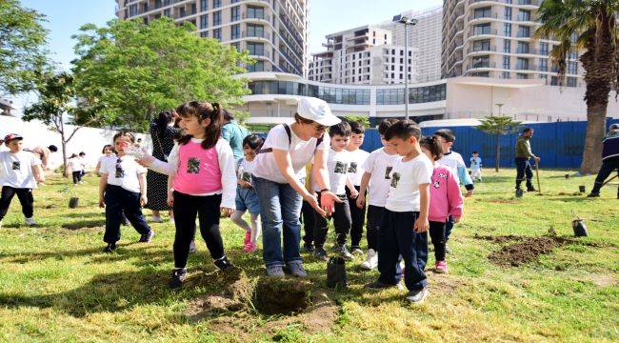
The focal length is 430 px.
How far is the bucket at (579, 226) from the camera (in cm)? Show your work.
Endpoints: (579, 218), (579, 237)
Real size ≈ 27.4 cm
Size in pixels = 237 − 218 = 19 px
Distance from the camera = focal length × real size / size in pixels = 430 × 27.4 / 19 = 620.1 cm
